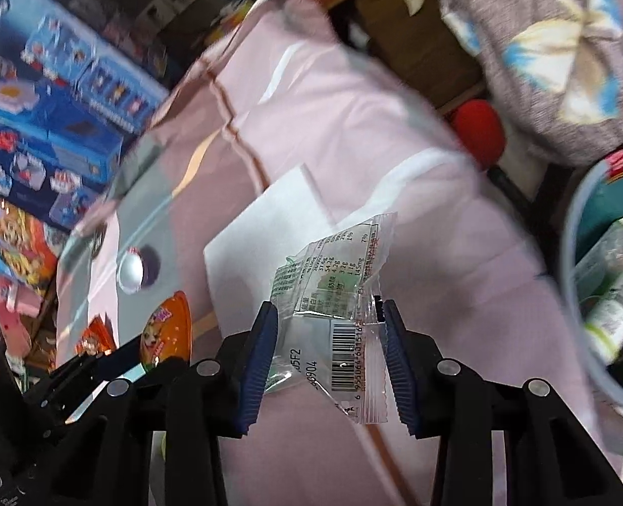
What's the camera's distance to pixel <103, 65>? About 32.2 centimeters.
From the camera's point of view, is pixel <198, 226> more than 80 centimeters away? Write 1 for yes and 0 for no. 0
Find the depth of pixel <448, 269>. About 16.0 centimeters.
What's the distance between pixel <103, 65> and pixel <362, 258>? About 47.7 centimeters.
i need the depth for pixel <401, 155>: About 19.5 centimeters.
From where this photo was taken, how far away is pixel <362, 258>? About 11.9 centimeters.
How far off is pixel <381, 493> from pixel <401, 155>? About 22.3 centimeters.
